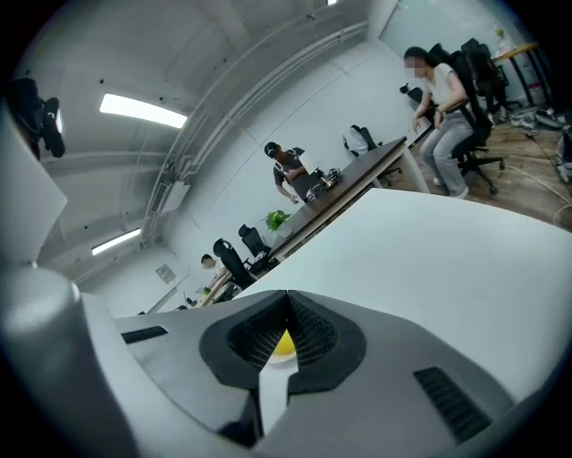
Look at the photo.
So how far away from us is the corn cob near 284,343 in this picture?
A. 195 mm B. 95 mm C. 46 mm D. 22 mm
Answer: A.
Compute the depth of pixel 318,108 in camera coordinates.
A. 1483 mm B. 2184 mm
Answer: B.
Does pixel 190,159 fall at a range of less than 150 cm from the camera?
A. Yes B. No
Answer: B.
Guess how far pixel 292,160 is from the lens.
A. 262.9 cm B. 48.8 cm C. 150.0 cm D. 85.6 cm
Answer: C.
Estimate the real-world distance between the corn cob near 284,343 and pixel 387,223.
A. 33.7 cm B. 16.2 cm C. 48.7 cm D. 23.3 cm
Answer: A.
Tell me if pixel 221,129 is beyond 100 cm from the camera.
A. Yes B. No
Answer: A.
